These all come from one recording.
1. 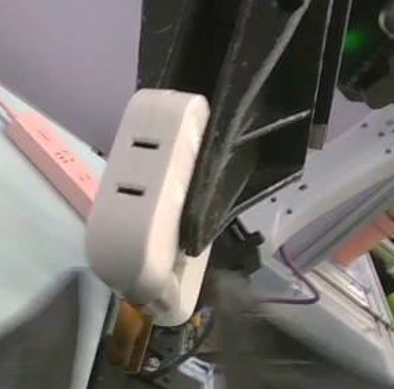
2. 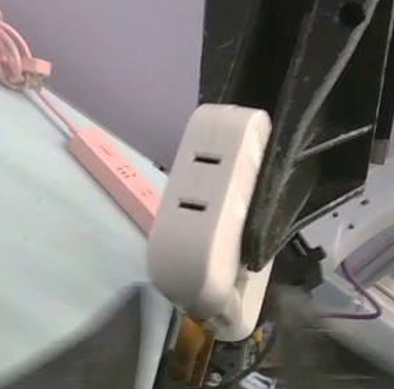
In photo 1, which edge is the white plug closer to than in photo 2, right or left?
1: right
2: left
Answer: 2
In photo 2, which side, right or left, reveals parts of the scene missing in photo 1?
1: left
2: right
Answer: 1
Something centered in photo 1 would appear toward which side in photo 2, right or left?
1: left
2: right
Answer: 2
